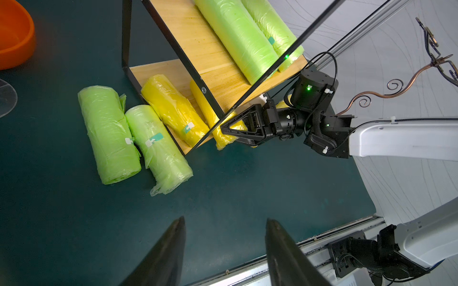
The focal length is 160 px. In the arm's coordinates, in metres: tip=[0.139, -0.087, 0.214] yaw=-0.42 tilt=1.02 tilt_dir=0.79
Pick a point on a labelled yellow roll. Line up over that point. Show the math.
Labelled yellow roll: pixel (173, 108)
Where the gripper would land: (162, 224)
Gap right in the image ≈ -0.020 m (measured in the arm's xy plane; from this camera angle, the point appears right of the landing spot)
Gap up in the image ≈ 0.166 m
Image right, in the arm's axes = (cos(yaw), sin(yaw)) = (cos(-0.42), sin(-0.42)) = (0.913, -0.408)
Image up, in the arm's axes = (-sin(yaw), cos(yaw)) = (0.408, 0.913)
Move = gap right × image right + gap up × image up = -0.020 × (0.913, -0.408) + 0.166 × (0.408, 0.913) = (0.049, 0.160) m
Target = tip + move = (0.139, -0.087) + (0.049, 0.160) = (0.188, 0.073) m
Length of the move = √(0.049² + 0.160²) = 0.167 m
Lined up already (within 0.02 m)? 0.167 ≥ 0.02, so no
